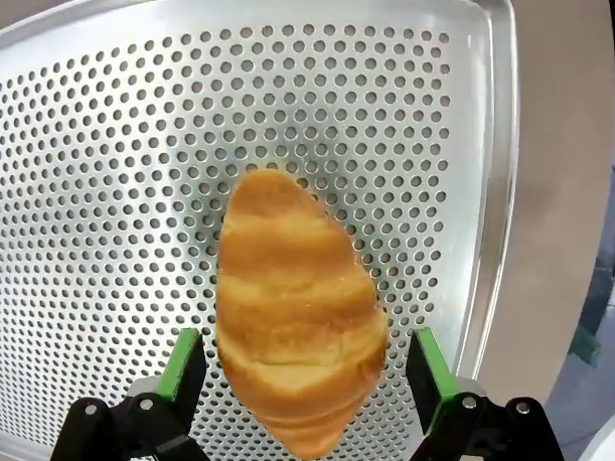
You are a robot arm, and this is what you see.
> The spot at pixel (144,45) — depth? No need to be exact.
13 centimeters.
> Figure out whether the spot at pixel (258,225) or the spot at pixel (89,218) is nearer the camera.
The spot at pixel (258,225).
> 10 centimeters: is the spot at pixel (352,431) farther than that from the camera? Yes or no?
Yes.
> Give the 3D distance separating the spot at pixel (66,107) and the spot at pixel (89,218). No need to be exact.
5 centimeters.
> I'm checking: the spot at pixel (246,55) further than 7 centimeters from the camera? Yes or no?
Yes.
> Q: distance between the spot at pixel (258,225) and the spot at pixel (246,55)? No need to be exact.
7 centimeters.
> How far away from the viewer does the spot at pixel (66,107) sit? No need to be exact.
13 centimeters.
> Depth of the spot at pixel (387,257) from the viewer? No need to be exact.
16 centimeters.
